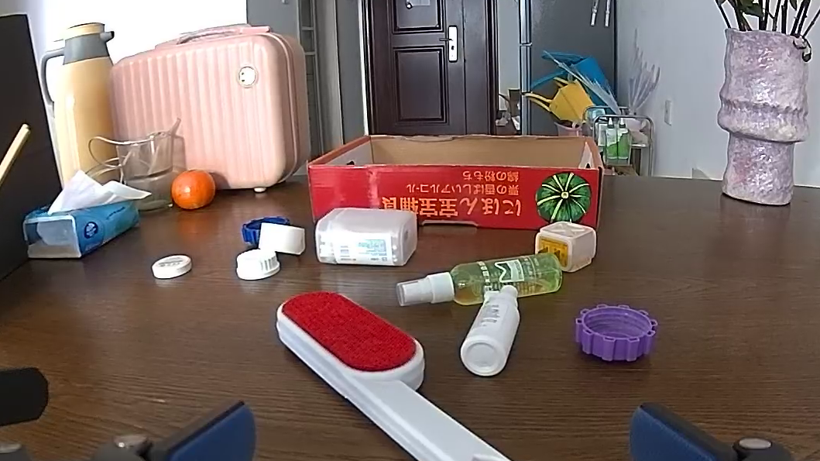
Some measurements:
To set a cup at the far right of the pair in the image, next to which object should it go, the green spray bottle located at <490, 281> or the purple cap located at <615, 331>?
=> the purple cap
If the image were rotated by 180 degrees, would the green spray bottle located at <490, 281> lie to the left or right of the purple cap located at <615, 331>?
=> right
